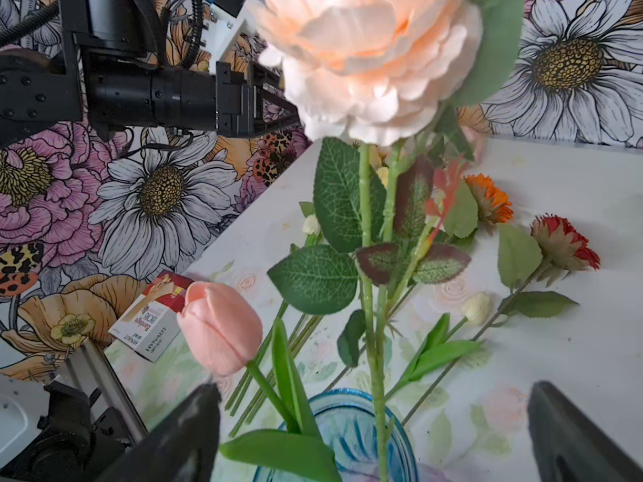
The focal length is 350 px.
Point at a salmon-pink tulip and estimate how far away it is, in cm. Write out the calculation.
Pixel: (220, 320)
Opposite edges: (185, 294), (250, 359)
Size in the image = √((250 − 185)² + (359 − 294)²) = 92 px
Actual size ≈ 4.3 cm
Depth = focal length × actual size ÷ size in the image = 350 × 4.3 ÷ 92 = 16.4 cm
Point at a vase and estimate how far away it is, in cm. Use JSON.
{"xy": [342, 408], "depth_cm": 22.1}
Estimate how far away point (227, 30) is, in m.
0.36
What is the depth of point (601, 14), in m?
0.50
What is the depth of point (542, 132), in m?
0.68
